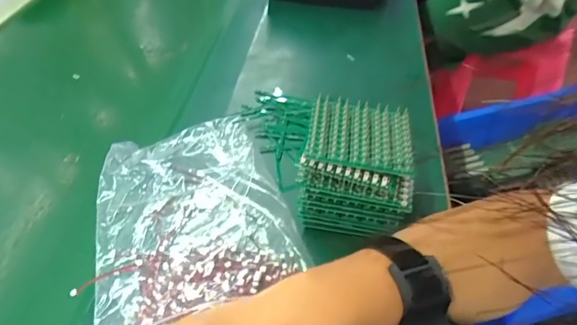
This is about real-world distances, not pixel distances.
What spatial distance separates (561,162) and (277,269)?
76.0 centimetres

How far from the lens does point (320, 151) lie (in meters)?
0.362

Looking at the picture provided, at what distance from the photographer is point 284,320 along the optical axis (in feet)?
0.871

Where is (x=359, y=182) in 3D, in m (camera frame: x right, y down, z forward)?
(0.057, 0.017, 0.360)

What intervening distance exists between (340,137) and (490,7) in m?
0.980

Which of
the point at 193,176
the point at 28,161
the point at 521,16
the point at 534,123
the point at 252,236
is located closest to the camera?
the point at 252,236

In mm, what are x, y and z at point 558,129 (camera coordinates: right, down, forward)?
(545, -66, 900)

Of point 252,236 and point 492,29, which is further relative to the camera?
point 492,29

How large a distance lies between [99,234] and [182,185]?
0.089 m

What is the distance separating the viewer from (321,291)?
27.9 cm

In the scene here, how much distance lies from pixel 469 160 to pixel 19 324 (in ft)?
2.671

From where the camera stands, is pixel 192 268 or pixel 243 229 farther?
pixel 243 229

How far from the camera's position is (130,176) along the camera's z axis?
1.469ft

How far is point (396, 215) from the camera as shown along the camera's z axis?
1.210 ft

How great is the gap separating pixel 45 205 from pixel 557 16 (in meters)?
1.314

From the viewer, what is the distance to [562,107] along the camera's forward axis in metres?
0.910

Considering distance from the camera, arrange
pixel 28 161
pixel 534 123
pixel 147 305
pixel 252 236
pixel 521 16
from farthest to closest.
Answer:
pixel 521 16 → pixel 534 123 → pixel 28 161 → pixel 252 236 → pixel 147 305

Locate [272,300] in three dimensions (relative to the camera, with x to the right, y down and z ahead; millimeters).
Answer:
(-10, 87, 280)

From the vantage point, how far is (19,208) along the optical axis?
0.641 m

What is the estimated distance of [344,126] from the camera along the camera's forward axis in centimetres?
38.7

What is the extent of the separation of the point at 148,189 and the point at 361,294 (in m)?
0.248

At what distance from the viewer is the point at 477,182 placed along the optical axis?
89.7 centimetres

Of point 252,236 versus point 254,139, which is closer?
point 252,236
